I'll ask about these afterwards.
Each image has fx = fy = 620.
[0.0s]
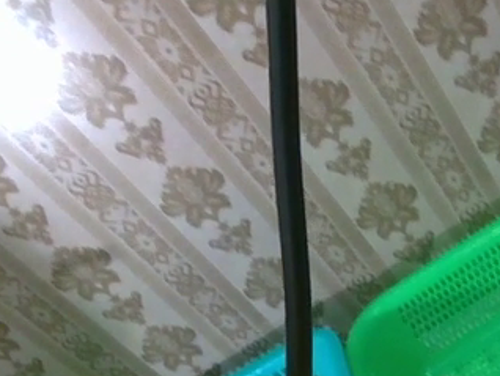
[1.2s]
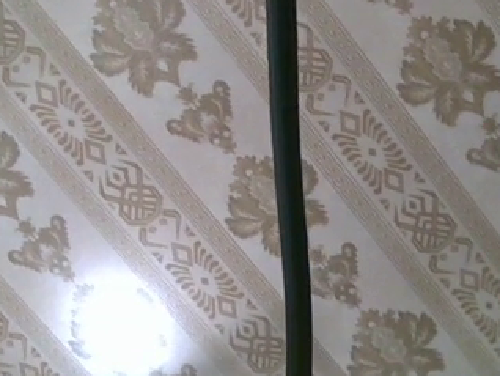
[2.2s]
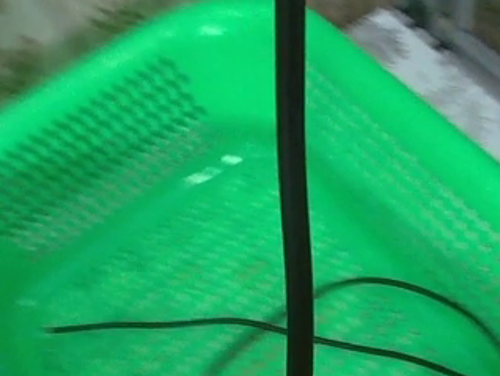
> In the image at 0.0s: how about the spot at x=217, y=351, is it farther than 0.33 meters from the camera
yes
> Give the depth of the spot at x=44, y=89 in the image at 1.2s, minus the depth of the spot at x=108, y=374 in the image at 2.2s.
0.071 meters
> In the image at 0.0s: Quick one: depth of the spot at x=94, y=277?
0.629 meters
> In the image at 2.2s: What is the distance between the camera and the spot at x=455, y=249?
0.271 meters
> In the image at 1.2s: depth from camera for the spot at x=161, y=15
0.389 meters
